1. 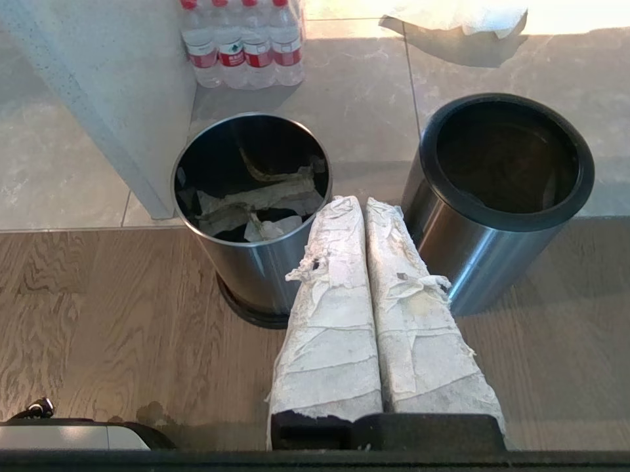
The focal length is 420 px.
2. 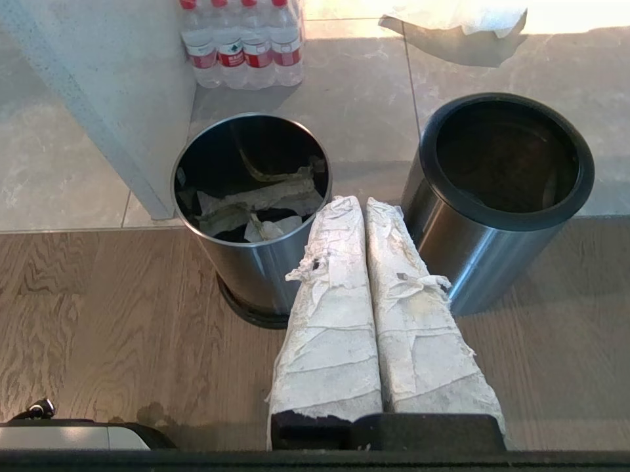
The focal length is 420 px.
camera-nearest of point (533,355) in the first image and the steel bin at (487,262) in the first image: The steel bin at (487,262) in the first image
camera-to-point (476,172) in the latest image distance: 613 mm
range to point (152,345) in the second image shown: 735 mm
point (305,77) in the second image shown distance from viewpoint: 1026 mm
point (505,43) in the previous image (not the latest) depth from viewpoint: 1050 mm
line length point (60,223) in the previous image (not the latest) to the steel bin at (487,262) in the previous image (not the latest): 796 mm
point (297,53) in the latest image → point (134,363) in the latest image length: 706 mm
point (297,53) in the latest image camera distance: 936 mm
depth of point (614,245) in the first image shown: 795 mm
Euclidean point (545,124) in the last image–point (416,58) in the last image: 568 mm
